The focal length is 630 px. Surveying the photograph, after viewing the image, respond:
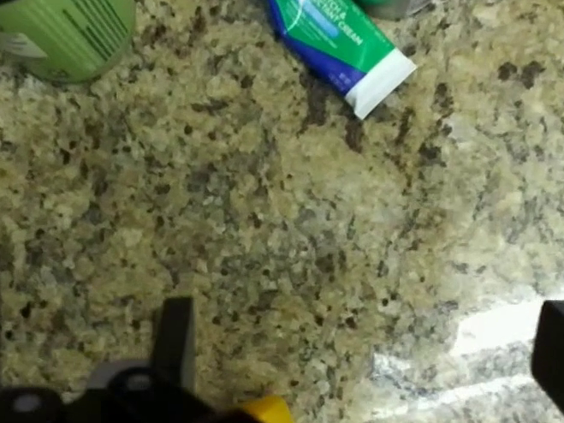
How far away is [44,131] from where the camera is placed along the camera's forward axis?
31.4 cm

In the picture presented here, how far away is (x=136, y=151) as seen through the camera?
12.28 inches

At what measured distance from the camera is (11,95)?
1.040 ft

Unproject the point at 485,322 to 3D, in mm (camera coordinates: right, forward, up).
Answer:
(95, 297, -52)

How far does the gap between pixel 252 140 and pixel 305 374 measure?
117mm

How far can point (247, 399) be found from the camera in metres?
0.30

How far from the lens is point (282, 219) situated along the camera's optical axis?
1.003ft

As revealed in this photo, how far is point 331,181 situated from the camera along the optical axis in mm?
307

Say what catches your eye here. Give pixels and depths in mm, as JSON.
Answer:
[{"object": "green-and-white tube", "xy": [324, 16], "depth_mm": 298}]

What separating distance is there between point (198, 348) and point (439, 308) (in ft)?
0.38

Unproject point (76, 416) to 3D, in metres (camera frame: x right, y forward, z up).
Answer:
(-0.037, 0.109, -0.037)

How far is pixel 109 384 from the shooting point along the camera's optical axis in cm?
11.1

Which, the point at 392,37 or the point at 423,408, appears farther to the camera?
the point at 392,37

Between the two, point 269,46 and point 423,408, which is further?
point 269,46

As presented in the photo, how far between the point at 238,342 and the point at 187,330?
16.8 centimetres

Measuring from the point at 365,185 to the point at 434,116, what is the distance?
47 mm

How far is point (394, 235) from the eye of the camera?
0.30 m
